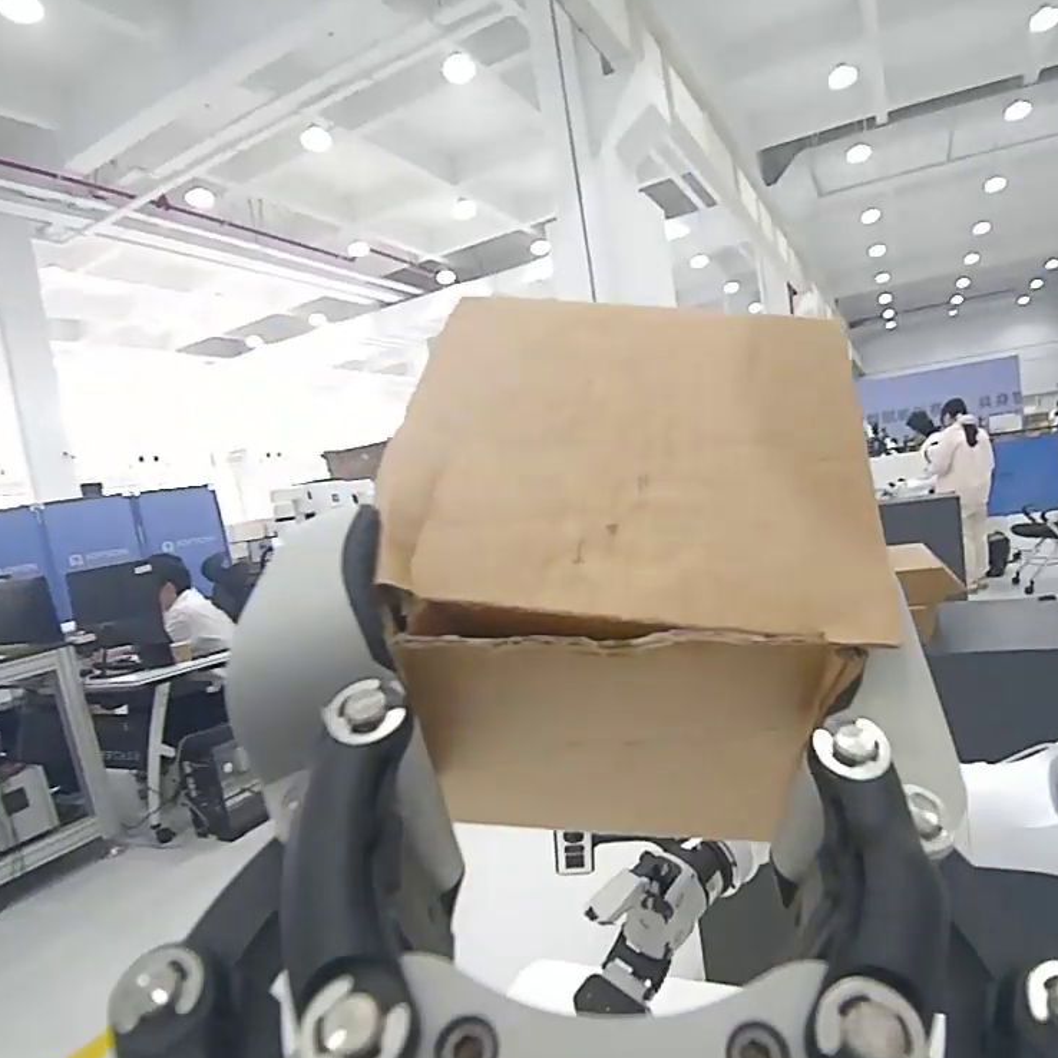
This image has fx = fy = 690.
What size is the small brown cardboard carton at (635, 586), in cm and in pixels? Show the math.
Physical size ≈ 10.0 cm
Opposite edges: (619, 832), (655, 310)
Size in pixels = √((655 - 619)² + (832 - 310)²) = 523 px
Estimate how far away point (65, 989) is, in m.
1.945
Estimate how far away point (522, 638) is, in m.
0.099
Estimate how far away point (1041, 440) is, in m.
6.004
